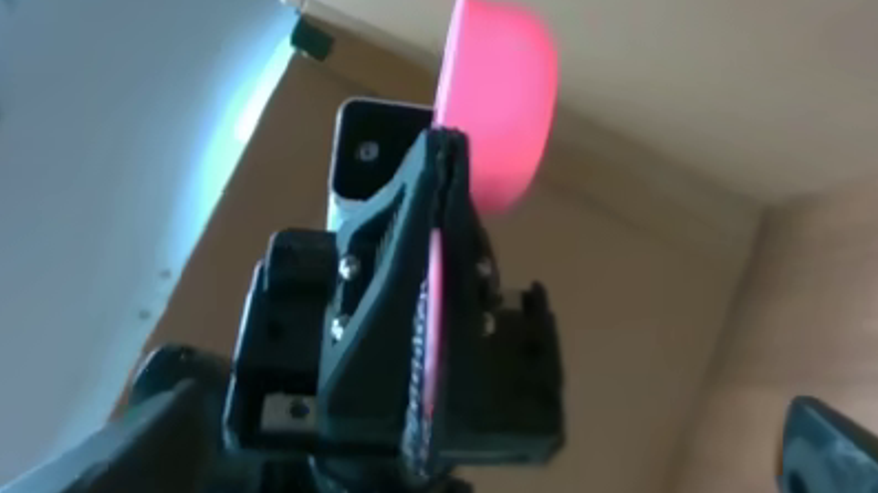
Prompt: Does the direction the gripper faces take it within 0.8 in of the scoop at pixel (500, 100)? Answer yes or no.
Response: Yes.

